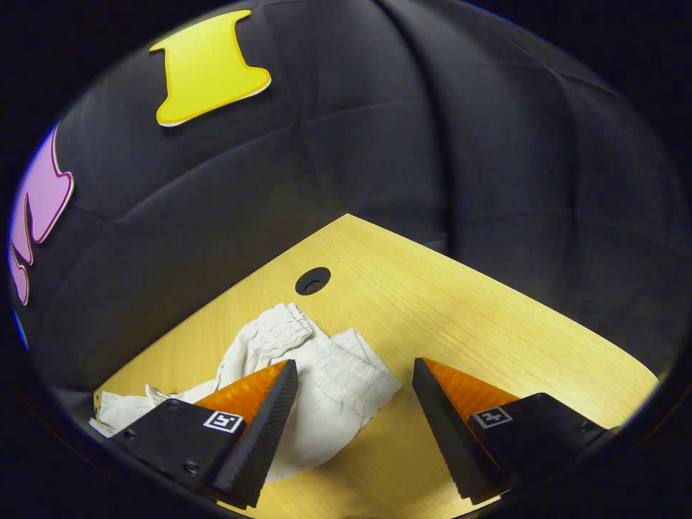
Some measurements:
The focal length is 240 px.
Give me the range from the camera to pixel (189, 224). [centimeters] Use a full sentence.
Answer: The estimated depth of pixel (189, 224) from the camera is 27.8 cm.
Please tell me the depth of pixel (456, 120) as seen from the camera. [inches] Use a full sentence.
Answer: From where the picture was taken, pixel (456, 120) is about 12.3 in away.
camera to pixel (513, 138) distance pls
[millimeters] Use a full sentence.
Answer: Pixel (513, 138) appears at a camera distance of 273 mm.
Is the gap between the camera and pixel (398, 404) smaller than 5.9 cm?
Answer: No
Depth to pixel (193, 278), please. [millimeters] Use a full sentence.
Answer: Measured from the camera, pixel (193, 278) is 324 mm away.
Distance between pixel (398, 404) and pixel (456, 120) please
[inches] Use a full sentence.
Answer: Measured in 3D, the distance from pixel (398, 404) to pixel (456, 120) is 18.8 in.
